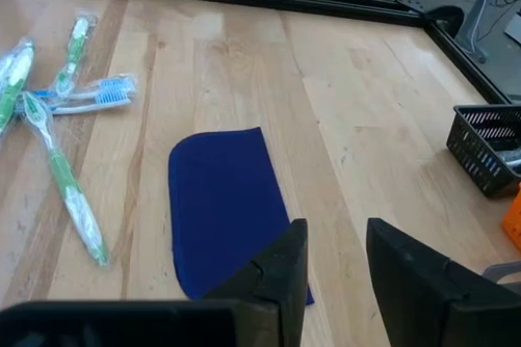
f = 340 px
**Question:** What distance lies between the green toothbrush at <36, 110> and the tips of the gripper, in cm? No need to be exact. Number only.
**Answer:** 33

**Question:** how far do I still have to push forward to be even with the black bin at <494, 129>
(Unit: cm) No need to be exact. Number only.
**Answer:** 33

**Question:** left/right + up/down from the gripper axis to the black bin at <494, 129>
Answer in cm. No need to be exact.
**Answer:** right by 24; down by 4

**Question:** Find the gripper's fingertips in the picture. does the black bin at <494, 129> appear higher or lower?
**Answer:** higher

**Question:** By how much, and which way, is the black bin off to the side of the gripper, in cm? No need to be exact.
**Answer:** right by 24

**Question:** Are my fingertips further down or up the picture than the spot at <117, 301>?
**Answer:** up

